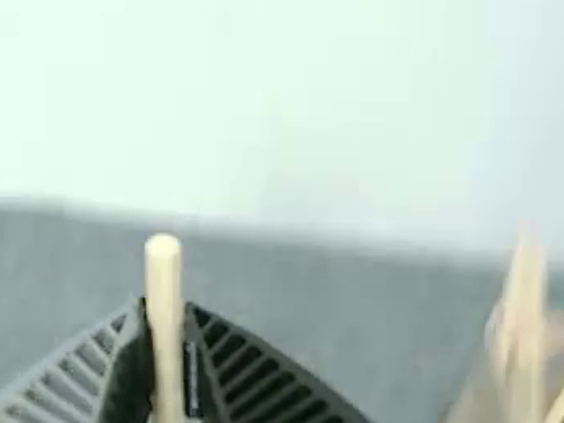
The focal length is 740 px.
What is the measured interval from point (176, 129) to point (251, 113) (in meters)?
0.052

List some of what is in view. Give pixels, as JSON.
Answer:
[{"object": "held chopstick", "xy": [164, 292]}]

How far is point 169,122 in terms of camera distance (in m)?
0.495

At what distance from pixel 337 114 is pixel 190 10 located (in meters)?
0.124

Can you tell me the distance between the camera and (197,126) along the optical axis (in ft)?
1.635

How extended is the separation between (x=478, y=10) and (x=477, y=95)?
0.063 m

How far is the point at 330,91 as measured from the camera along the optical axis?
0.492 m

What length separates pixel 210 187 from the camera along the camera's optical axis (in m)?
0.532

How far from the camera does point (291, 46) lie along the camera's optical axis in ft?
1.534

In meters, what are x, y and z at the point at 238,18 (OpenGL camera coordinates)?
(-0.027, 0.119, -0.451)

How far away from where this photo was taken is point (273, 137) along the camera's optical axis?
1.674 feet

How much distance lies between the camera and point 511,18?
460 millimetres

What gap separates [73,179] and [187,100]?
4.09 inches

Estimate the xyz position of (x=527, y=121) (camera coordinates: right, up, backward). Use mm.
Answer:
(164, 61, -513)

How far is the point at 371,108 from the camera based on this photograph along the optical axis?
50.3cm
